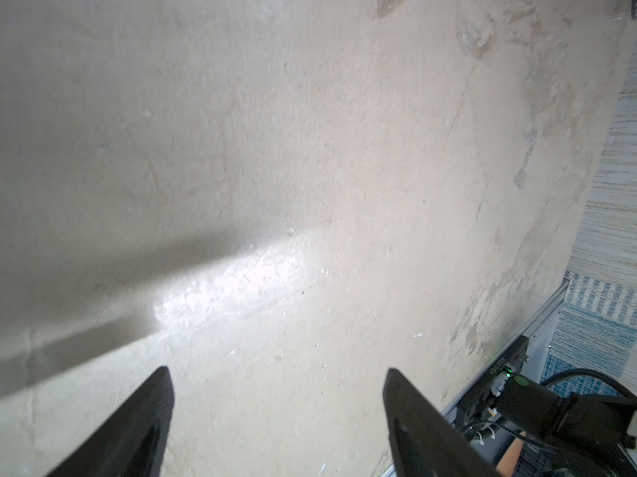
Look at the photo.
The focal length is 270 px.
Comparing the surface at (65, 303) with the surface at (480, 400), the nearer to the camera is the surface at (65, 303).
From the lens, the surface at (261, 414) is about 6 inches away.
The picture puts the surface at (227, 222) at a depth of 4 inches.
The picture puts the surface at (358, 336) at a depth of 8 inches.
